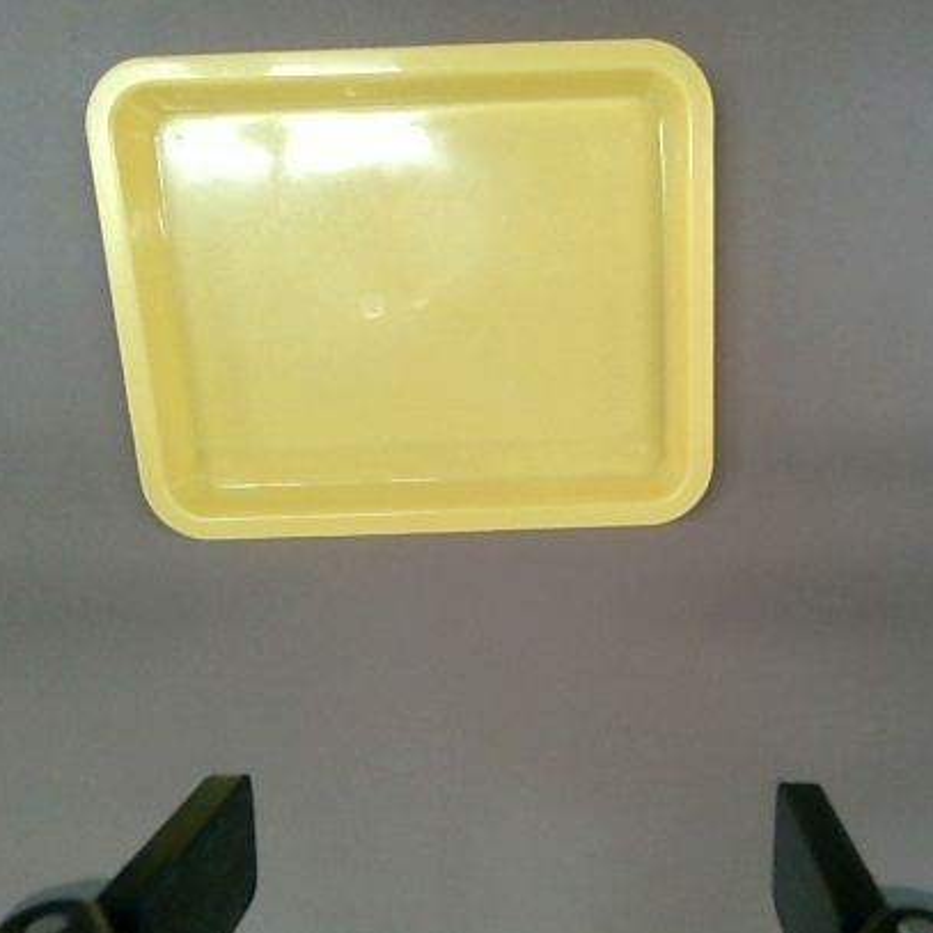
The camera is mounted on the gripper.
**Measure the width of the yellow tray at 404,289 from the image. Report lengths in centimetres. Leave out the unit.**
33.5

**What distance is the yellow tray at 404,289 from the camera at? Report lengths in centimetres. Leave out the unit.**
51.9

